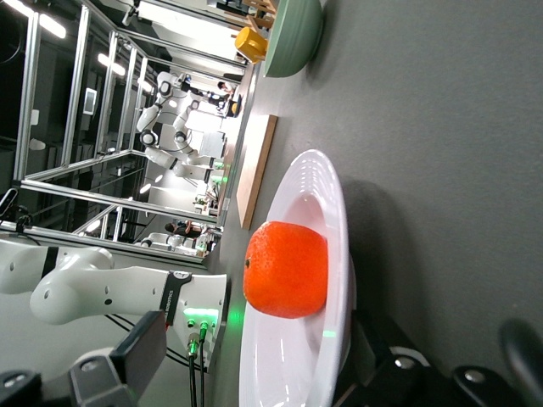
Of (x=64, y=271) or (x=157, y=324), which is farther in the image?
(x=64, y=271)

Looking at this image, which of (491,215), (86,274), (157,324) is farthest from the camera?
(86,274)

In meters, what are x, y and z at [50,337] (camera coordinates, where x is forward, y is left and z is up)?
(0.755, 0.520, -0.310)

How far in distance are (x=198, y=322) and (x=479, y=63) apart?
698mm

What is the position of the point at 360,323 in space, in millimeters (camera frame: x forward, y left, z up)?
(133, -35, -48)

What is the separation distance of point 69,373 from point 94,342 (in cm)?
79.4

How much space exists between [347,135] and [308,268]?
0.123 m

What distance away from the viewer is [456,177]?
5.52 inches

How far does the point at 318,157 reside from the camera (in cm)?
21.6

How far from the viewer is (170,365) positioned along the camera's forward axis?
743mm

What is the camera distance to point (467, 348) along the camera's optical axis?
117mm

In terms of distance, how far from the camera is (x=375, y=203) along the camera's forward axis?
20.3 centimetres

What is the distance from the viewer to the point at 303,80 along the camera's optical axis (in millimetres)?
470

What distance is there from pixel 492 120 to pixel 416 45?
0.091 meters

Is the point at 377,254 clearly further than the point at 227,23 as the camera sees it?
No

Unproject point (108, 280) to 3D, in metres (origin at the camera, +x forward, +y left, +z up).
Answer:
(0.711, 0.362, -0.165)

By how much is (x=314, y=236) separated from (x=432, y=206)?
8.4 centimetres

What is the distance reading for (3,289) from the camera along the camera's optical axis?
70.1cm

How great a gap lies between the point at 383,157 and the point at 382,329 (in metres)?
0.102

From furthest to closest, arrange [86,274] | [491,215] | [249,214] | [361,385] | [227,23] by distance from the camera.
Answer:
1. [227,23]
2. [86,274]
3. [249,214]
4. [491,215]
5. [361,385]

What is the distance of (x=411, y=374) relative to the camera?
9.8cm

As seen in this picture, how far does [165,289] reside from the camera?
725mm

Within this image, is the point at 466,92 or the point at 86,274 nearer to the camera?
the point at 466,92
